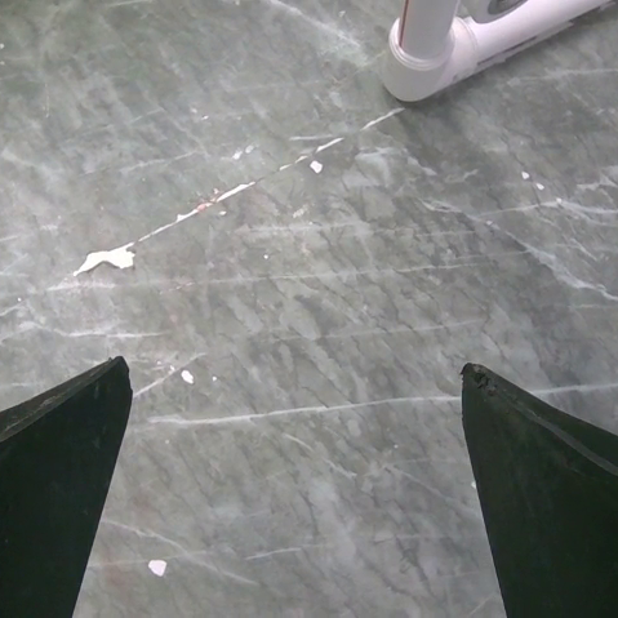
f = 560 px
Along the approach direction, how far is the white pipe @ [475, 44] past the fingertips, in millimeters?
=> approx. 221 mm
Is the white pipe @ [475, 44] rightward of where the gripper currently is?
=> yes
